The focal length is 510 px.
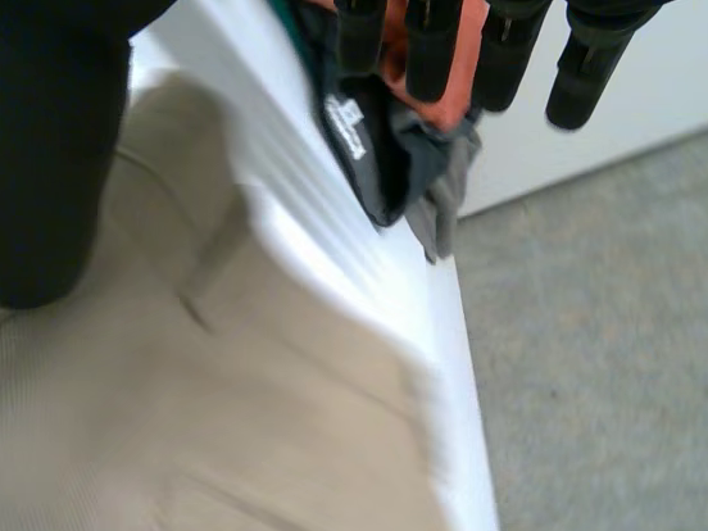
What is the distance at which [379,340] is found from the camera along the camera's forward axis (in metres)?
0.44

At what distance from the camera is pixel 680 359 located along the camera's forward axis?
60.7 cm

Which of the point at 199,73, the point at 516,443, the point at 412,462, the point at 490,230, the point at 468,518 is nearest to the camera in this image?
the point at 199,73

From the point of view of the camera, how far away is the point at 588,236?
772 millimetres

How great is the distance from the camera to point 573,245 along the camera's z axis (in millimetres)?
776

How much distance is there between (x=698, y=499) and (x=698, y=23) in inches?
22.67

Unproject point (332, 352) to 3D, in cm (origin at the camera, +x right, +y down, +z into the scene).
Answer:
(-1.5, 6.1, 35.5)

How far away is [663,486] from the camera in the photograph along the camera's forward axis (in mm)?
542

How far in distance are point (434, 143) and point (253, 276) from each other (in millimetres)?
317

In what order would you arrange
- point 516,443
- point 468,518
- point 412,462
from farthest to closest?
point 516,443 > point 468,518 > point 412,462

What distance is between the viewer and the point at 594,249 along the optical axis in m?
0.75

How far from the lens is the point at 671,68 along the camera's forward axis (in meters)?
0.71

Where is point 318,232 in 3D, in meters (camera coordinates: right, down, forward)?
(-0.027, -0.025, 0.392)

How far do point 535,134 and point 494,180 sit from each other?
9.9cm

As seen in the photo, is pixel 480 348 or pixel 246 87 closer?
pixel 246 87

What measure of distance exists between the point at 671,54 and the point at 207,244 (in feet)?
2.35

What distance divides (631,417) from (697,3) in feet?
1.70

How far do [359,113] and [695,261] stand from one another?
1.650 ft

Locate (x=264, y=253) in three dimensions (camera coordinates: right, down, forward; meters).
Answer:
(-0.056, -0.008, 0.314)

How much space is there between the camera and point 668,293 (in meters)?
0.66

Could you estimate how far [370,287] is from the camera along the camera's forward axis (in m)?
0.45

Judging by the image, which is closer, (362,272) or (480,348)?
(362,272)

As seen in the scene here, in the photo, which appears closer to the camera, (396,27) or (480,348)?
(396,27)
